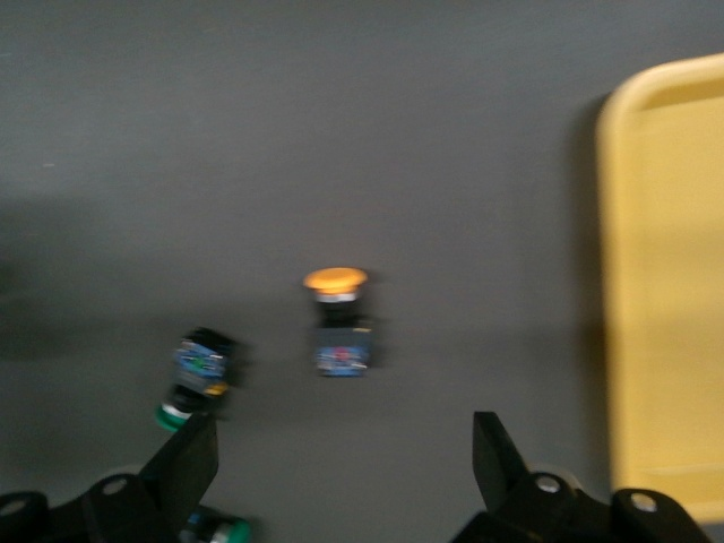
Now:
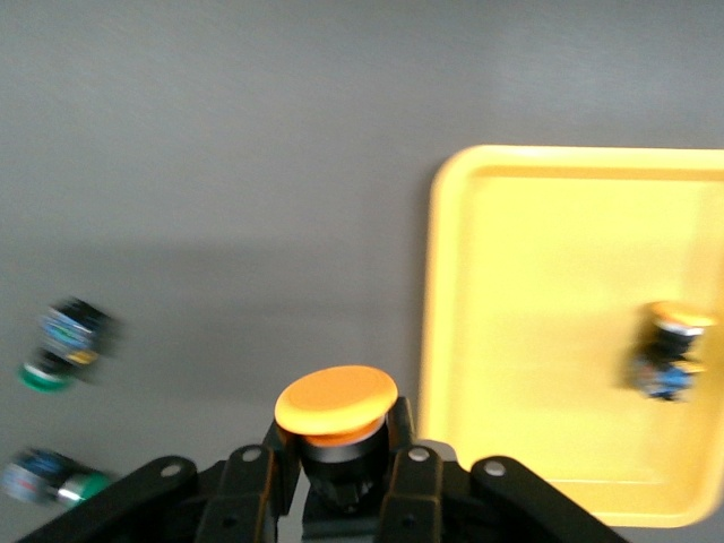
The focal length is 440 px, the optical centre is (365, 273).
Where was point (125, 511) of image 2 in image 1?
on the gripper
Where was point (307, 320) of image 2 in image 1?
[460, 312]
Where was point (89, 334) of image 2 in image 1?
[225, 362]
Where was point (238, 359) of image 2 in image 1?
[385, 369]
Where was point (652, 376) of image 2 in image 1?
out of view
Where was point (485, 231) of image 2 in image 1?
[661, 172]
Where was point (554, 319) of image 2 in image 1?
out of view
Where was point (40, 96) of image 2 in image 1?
[151, 115]
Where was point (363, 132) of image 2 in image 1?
[503, 86]
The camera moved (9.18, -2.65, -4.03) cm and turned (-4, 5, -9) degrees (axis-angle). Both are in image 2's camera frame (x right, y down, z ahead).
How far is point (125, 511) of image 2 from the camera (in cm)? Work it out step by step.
Match in image 1: it moves with the camera, so can't triangulate
Depth by eye ≈ 9.4 cm
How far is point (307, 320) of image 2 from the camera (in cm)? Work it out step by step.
Match in image 1: (460, 312)
Lens distortion: small
Without the rotation = (460, 312) rotated by (4, -5, 9) degrees = (416, 292)
Parallax in x = 416 - 307 = 109 px
Pixels from centre = 416 - 365 = 51 px
Depth = (focal length · move right - pixels from centre · move ahead) / parallax = (440 · 9.18 - 51 · (-4.03)) / 109 = (4039.2 - (-205.53)) / 109 = 4244.73 / 109 = 38.9 cm
